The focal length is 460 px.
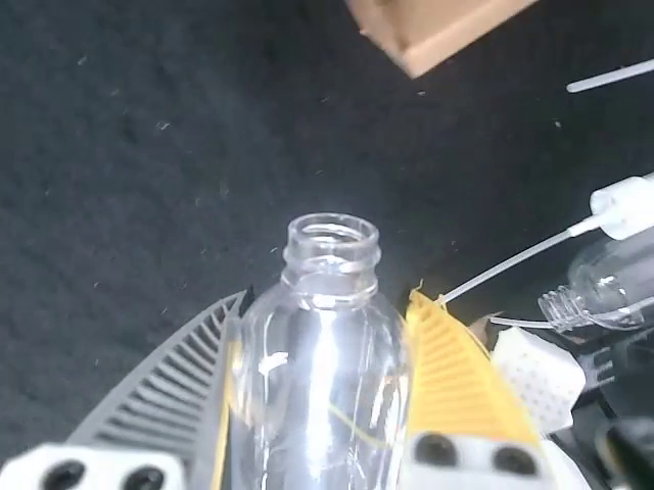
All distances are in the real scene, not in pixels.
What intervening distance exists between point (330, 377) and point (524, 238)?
15.2 centimetres

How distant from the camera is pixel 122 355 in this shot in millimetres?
222

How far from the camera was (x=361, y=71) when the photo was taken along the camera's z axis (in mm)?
167

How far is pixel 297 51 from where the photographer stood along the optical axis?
0.161 meters

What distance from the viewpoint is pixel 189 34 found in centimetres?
15.4

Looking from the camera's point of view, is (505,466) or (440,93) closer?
(505,466)

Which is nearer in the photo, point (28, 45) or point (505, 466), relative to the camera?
point (505, 466)

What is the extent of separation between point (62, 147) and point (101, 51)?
0.038 meters

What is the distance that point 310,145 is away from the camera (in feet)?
0.588

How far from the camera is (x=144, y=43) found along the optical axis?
0.504 ft

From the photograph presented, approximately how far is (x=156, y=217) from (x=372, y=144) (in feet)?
0.300

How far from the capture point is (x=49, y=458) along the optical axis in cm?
7.0

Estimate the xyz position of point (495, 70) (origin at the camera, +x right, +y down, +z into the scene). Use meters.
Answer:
(0.067, -0.063, 0.173)

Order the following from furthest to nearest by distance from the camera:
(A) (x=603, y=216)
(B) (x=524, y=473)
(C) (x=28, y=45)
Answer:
1. (A) (x=603, y=216)
2. (C) (x=28, y=45)
3. (B) (x=524, y=473)

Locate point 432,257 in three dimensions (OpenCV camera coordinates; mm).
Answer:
(55, 9, 216)

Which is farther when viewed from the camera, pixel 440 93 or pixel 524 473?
pixel 440 93

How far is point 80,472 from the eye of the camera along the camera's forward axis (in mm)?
70

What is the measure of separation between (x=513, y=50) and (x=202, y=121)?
0.116m

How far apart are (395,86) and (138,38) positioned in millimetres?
90

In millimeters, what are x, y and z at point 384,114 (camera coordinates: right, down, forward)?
(27, -47, 177)

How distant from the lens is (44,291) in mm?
198

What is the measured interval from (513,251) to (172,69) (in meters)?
0.167

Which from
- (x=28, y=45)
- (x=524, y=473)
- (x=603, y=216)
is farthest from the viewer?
(x=603, y=216)
